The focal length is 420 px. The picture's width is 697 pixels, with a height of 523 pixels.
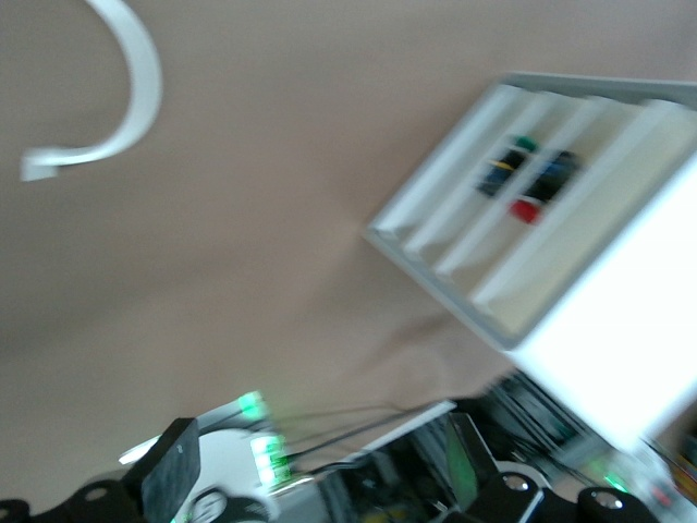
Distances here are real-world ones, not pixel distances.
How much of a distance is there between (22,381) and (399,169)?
1.712 ft

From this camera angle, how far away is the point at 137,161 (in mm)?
432

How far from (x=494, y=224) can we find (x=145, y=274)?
1.307 ft

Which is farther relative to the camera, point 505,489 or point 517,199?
point 517,199

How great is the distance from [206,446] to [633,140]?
0.64 m

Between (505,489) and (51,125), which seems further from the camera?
(51,125)

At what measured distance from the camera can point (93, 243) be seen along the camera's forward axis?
451mm

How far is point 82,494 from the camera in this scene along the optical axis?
0.338ft

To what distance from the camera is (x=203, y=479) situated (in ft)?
1.88

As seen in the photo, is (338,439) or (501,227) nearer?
(501,227)

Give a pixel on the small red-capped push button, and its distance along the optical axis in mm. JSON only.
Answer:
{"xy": [525, 210], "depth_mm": 433}

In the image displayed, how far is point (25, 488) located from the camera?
1.808 ft

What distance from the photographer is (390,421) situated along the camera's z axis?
0.79 m

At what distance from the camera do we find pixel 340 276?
0.59 metres

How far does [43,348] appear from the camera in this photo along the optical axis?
1.573 feet

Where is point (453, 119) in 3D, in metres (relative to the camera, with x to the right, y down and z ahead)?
(0.133, -0.193, 0.551)

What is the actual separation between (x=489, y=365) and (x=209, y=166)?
0.65 meters

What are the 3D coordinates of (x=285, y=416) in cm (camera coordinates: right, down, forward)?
(-10.6, 24.3, 67.9)
